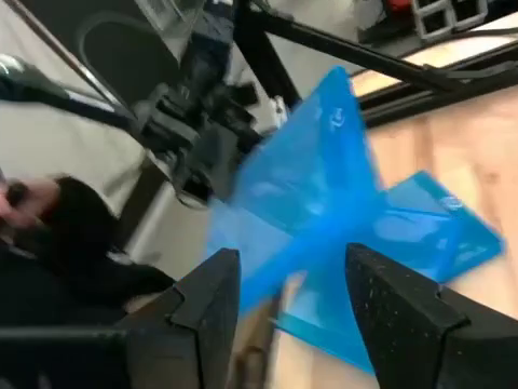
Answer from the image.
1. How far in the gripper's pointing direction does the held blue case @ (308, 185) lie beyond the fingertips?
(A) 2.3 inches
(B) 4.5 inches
(B)
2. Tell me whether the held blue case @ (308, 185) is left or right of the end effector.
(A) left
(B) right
(B)
